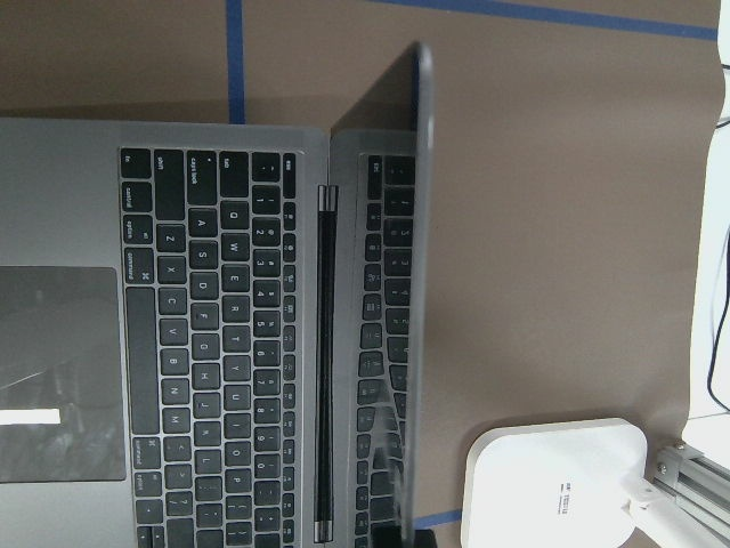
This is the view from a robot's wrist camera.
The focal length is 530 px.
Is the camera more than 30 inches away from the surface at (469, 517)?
no
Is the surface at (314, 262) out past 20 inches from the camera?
no
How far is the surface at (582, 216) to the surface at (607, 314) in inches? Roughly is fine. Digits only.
3
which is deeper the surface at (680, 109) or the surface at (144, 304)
surface at (680, 109)
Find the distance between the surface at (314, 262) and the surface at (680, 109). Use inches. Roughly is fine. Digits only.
12
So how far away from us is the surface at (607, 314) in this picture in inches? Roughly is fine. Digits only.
17
